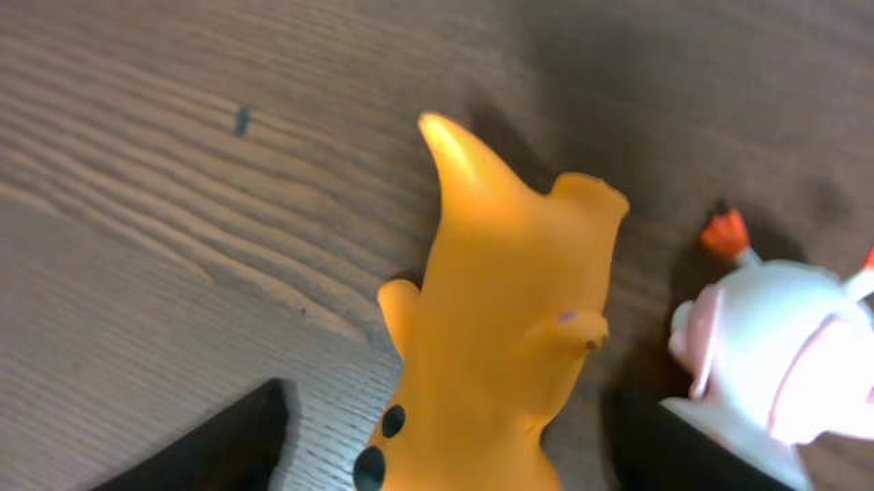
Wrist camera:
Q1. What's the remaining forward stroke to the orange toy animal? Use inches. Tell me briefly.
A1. 1.3 in ahead.

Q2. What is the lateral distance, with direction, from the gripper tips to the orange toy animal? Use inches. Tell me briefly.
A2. Looks like 0.7 in right.

